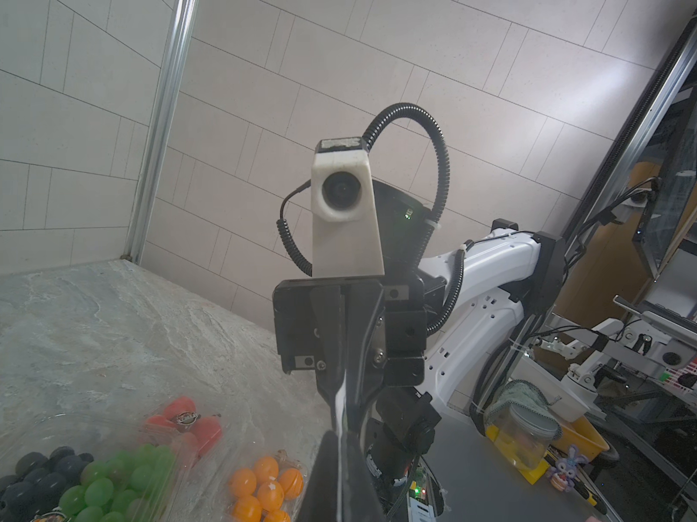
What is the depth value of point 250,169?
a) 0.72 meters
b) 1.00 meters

a)

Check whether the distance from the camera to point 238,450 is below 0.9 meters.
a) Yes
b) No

a)

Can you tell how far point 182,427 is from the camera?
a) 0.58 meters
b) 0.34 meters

b)

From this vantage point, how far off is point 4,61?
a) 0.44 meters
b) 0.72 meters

a)

